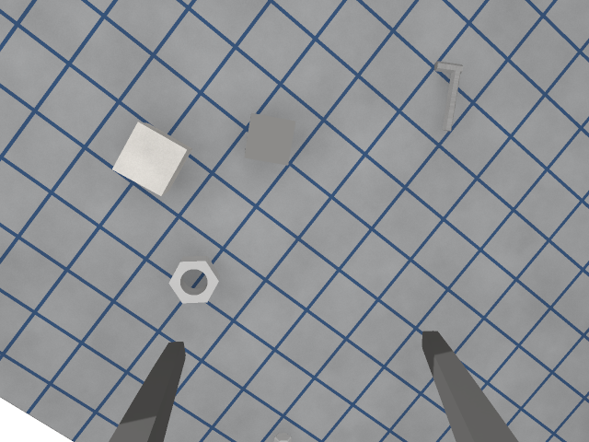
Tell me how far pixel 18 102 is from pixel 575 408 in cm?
52.0

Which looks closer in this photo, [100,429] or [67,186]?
[67,186]

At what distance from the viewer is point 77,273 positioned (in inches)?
14.86

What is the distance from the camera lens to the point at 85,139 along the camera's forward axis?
0.362m

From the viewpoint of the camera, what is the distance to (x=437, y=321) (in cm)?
41.4

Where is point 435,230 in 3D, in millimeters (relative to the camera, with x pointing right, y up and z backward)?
(114, -8, -401)

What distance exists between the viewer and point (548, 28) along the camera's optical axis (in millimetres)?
383

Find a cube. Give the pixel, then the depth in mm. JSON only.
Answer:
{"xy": [152, 158], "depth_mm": 334}

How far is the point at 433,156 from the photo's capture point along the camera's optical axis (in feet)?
1.281

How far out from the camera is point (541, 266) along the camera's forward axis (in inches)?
16.35

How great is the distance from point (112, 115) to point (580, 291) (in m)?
0.405

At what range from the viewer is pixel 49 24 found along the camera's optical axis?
0.347 m

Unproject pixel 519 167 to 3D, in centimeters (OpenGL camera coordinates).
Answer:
(18.1, 4.3, -39.9)

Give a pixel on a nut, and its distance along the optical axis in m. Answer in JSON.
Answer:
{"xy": [190, 292], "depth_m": 0.376}

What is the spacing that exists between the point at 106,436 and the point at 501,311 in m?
0.342

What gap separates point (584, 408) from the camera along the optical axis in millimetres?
442

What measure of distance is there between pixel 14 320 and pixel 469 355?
1.208 ft

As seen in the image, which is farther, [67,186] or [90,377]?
[90,377]
